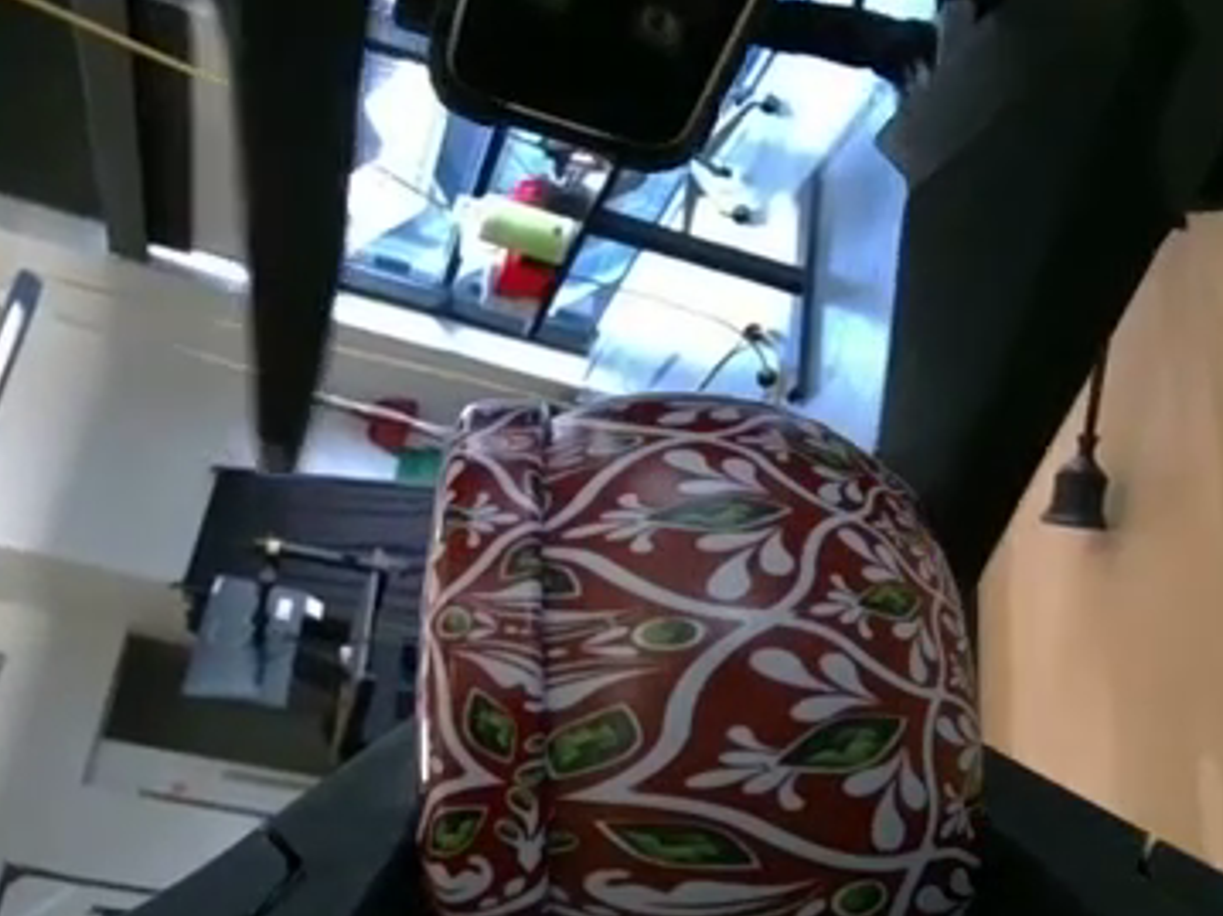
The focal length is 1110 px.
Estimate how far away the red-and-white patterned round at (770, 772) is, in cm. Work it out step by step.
Actual span ≈ 3.8 cm
Edges: (425, 766), (980, 776)
Span in pixels = sqrt((980 - 425)^2 + (776 - 766)^2) = 555 px
Depth = focal length * actual span / span in pixels = 1110 * 3.8 / 555 = 7.6 cm
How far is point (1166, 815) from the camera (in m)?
0.47
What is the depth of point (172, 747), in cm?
422.4
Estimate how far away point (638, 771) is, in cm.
7.1
